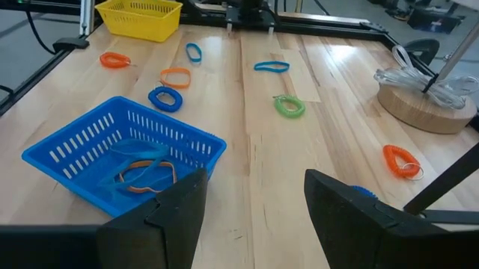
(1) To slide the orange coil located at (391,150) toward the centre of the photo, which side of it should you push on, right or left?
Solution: Right.
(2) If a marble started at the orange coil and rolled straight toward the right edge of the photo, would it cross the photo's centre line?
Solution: No.
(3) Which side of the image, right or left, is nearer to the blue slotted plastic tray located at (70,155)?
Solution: Left.
